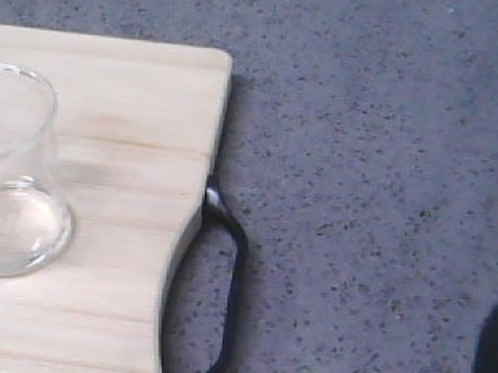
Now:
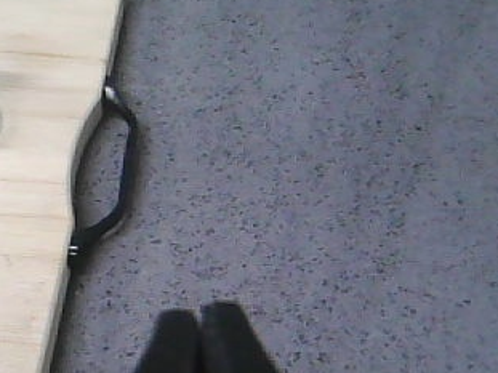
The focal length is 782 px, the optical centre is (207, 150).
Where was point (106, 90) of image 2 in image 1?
[209, 193]
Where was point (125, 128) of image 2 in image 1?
[230, 245]
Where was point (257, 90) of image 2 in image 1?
[398, 203]
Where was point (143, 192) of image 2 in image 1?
[252, 337]
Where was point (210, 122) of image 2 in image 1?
[339, 243]
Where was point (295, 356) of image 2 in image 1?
out of view
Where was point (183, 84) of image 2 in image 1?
[303, 189]
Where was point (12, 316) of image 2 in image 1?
out of view
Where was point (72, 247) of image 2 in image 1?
out of view
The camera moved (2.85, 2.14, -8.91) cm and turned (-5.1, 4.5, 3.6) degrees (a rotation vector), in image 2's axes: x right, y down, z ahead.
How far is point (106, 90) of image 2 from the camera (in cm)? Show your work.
In image 1: (209, 193)
Lens distortion: small
With the camera's turn undone = (209, 193) rotated by (5.1, -4.5, -3.6) degrees = (148, 125)
Parallax in x = 148 - 106 = 42 px
Pixels from centre = 148 - 207 = -59 px
Depth = (focal length * move right - pixels from centre * move ahead) / parallax = (782 * 2.85 - (-59) * (-8.91)) / 42 = (2228.7 - 525.69) / 42 = 1703.01 / 42 = 40.5 cm
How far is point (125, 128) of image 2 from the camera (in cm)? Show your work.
In image 1: (230, 245)
Lens distortion: small
With the camera's turn undone = (230, 245) rotated by (5.1, -4.5, -3.6) degrees = (172, 175)
Parallax in x = 172 - 125 = 47 px
Pixels from centre = 172 - 207 = -35 px
Depth = (focal length * move right - pixels from centre * move ahead) / parallax = (782 * 2.85 - (-35) * (-8.91)) / 47 = (2228.7 - 311.85) / 47 = 1916.85 / 47 = 40.8 cm
